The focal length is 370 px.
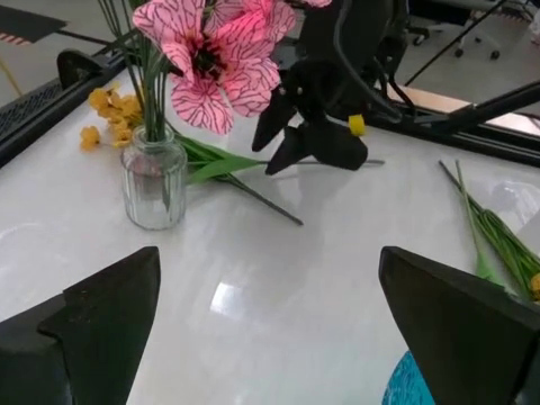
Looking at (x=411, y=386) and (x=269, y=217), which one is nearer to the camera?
(x=411, y=386)

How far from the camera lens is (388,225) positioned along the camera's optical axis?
428 mm

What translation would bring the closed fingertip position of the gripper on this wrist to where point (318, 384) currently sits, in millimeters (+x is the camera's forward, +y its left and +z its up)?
(176, -38, -121)

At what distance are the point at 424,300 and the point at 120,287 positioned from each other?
7.0 cm

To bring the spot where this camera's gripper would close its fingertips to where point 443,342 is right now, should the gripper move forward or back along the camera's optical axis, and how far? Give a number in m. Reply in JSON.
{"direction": "back", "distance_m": 0.027}

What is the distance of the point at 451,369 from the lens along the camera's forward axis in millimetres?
80

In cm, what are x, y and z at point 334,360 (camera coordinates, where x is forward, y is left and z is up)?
(30.2, -5.2, -12.9)

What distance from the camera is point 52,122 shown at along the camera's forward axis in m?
0.442

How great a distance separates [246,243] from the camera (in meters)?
0.371

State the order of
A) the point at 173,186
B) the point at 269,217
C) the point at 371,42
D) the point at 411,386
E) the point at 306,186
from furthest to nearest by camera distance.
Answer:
the point at 306,186 → the point at 269,217 → the point at 173,186 → the point at 371,42 → the point at 411,386

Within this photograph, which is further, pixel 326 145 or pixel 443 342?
pixel 326 145

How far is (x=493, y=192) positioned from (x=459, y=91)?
280.2 centimetres

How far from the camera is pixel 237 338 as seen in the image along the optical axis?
0.298 m

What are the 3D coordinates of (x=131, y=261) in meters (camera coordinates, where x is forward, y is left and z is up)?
(0.091, 0.036, -0.015)

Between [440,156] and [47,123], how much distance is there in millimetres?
539

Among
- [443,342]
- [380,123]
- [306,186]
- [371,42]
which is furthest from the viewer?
[380,123]

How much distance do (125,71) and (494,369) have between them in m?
0.621

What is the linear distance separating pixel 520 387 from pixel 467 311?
0.049 feet

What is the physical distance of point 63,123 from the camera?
0.451 meters

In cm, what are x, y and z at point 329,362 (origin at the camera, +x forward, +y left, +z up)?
(29.9, -4.7, -13.0)

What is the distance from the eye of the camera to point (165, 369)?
269 millimetres

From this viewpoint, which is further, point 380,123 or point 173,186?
point 380,123

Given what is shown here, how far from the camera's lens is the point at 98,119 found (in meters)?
0.470

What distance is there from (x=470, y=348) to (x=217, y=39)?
8.7 centimetres

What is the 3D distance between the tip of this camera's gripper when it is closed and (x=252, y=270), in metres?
0.243

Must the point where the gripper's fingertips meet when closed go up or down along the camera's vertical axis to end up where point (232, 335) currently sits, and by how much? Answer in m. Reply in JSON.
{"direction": "down", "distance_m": 0.090}

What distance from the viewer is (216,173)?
0.406 metres
